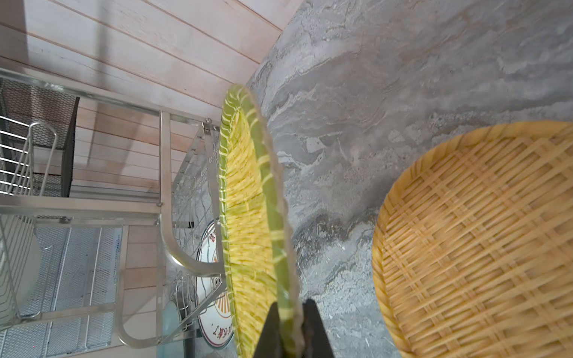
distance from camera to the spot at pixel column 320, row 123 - 0.325 m
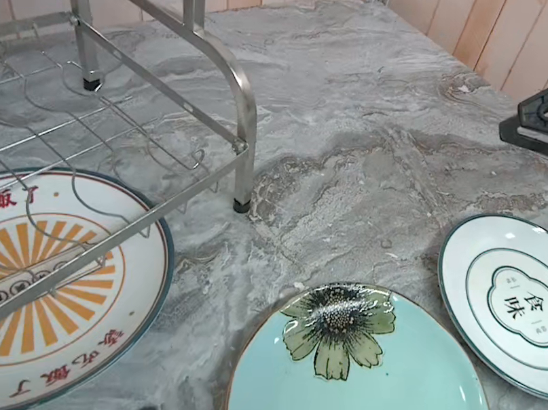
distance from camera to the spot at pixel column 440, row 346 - 0.380 m
